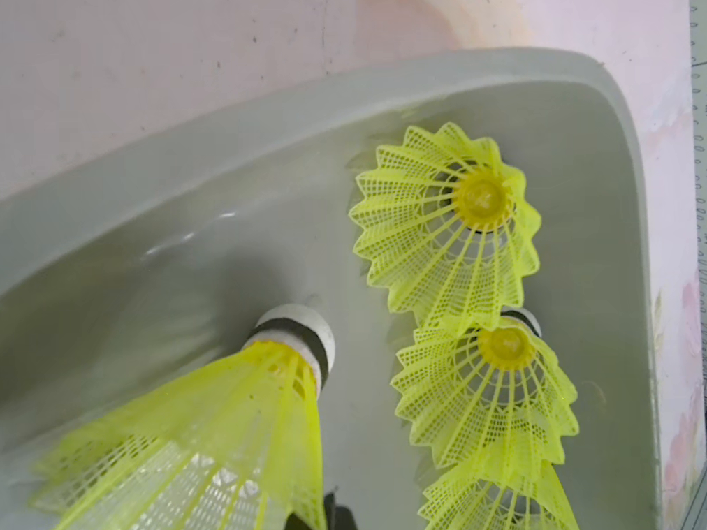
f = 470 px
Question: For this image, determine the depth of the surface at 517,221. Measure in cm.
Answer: It's about 15.0 centimetres away.

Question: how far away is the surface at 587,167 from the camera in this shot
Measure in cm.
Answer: It's 19.3 centimetres away.

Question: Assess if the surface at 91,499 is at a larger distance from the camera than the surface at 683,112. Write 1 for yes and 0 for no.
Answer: 0

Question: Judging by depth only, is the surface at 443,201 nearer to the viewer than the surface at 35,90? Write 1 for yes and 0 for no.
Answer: 0

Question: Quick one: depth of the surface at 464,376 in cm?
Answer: Roughly 21.2 centimetres.

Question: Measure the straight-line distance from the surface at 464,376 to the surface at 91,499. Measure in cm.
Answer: approx 15.3 centimetres

